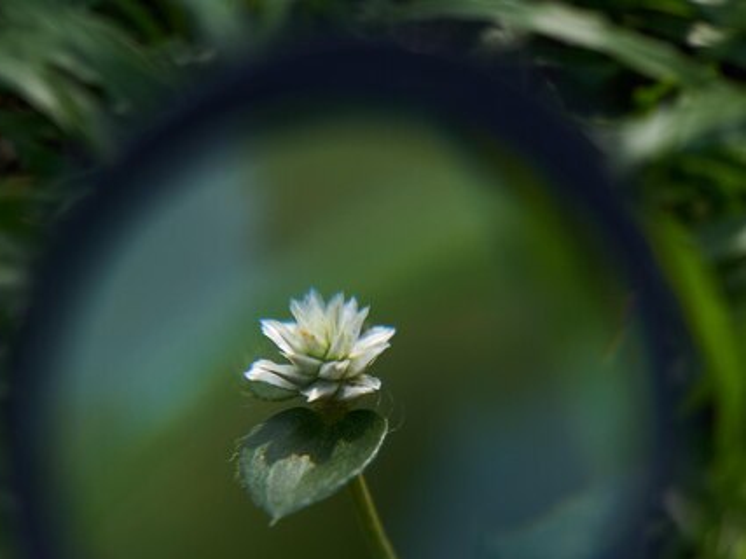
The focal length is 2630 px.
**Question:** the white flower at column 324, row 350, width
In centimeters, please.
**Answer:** 2.0 centimeters

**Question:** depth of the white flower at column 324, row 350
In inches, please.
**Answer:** 13.7 inches

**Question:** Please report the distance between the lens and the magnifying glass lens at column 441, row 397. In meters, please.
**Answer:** 0.371 meters

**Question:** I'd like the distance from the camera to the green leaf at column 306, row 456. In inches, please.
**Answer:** 13.4 inches

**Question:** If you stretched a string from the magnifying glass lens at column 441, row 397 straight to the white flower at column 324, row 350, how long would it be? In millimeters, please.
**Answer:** 28 millimeters

